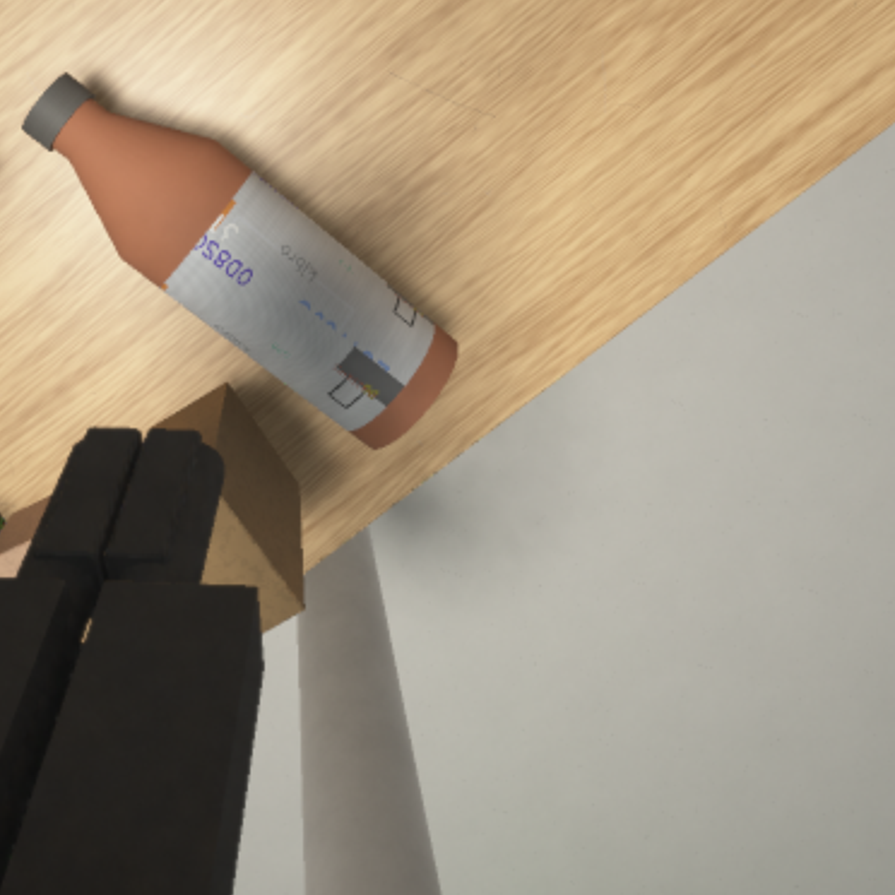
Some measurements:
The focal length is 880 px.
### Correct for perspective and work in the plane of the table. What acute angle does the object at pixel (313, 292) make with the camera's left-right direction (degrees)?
Approx. 42 degrees

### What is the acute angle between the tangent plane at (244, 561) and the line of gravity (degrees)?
Approx. 90 degrees

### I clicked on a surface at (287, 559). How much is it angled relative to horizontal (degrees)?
Approx. 90 degrees

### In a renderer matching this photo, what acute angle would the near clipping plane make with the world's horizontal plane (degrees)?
Approx. 25 degrees

